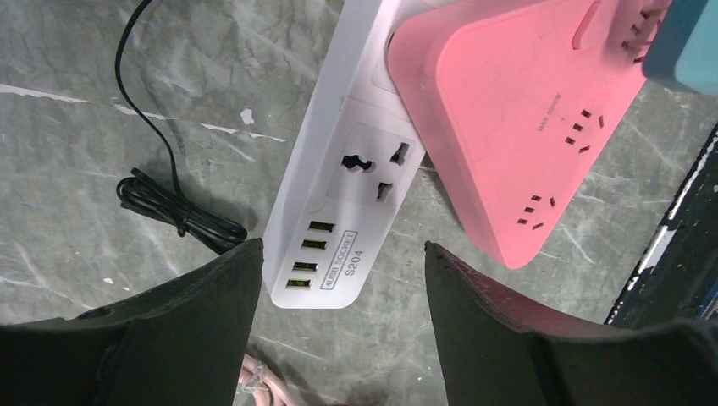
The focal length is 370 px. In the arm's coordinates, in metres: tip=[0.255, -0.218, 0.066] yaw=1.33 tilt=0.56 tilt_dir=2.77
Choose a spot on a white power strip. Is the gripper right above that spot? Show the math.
White power strip: pixel (357, 154)
Going straight down, the gripper lands at: (341, 229)
Error right in the image ≈ 0.007 m
Error up in the image ≈ 0.036 m
Image right, in the arm's axes = (cos(yaw), sin(yaw)) = (cos(1.33), sin(1.33)) = (0.238, 0.971)
Image up, in the arm's axes = (-sin(yaw), cos(yaw)) = (-0.971, 0.238)
Move = error right × image right + error up × image up = 0.007 × (0.238, 0.971) + 0.036 × (-0.971, 0.238) = (-0.033, 0.015) m
Goal = tip + move = (0.255, -0.218) + (-0.033, 0.015) = (0.222, -0.203) m
Distance to move = √((-0.033)² + 0.015²) = 0.036 m
Lined up (within 0.02 m)? 0.036 ≥ 0.02, so no
